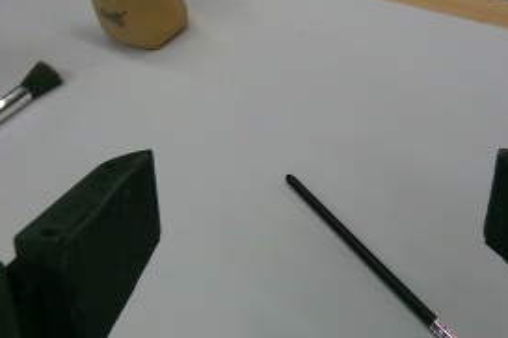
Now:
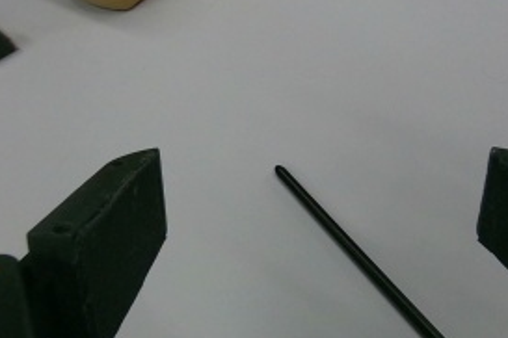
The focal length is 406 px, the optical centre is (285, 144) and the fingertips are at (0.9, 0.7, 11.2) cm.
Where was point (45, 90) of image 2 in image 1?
[88, 115]
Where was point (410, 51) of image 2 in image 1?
[404, 79]
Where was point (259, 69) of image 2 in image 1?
[271, 96]
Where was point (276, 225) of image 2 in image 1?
[287, 224]
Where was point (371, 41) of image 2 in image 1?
[369, 72]
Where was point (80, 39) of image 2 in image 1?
[116, 73]
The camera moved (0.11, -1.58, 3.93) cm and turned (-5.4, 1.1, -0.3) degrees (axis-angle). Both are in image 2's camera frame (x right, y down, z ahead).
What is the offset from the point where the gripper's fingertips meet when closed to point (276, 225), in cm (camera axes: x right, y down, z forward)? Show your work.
In image 1: (287, 224)
Lens distortion: small
Corrected for the turn = (287, 224) rotated by (5.4, -1.1, 0.3) degrees = (279, 185)
Shift in y = 185 - 225 = -40 px
Pixels from centre = 185 - 144 = 41 px
Depth = (focal length × move down - pixels from centre × move ahead) / shift = (406 × (-1.58) - 41 × 3.93) / (-40) = (-641.48 - 161.13) / (-40) = -802.61 / (-40) = 20.1 cm
Right of the camera = (x - centre x) × depth / focal length = (276 - 285) × 20.1 / 406 = -0.4 cm
Down from the camera = (y - centre y) × depth / focal length = (225 - 144) × 20.1 / 406 = 4.0 cm
Offset = (right, down, depth) - fingertips = (-0.4, 4.0, 20.1) - (0.9, 0.7, 11.2) = (-1.3, 3.3, 8.9) cm
Is that point where the fingertips would close? no
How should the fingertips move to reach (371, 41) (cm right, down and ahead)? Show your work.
In image 1: (369, 72)
Lens distortion: small, but there's too little parallax to triangulate reliably
Depth by eye ≈ 27.8 cm
Right of the camera = (x - centre x) × depth / focal length = (371 - 285) × 27.8 / 406 = 5.9 cm
Down from the camera = (y - centre y) × depth / focal length = (41 - 144) × 27.8 / 406 = -7.1 cm
Offset = (right, down, depth) - fingertips = (5.9, -7.1, 27.8) - (0.9, 0.7, 11.2) = (5.0, -7.8, 16.6) cm
Is that point where the fingertips would close? no
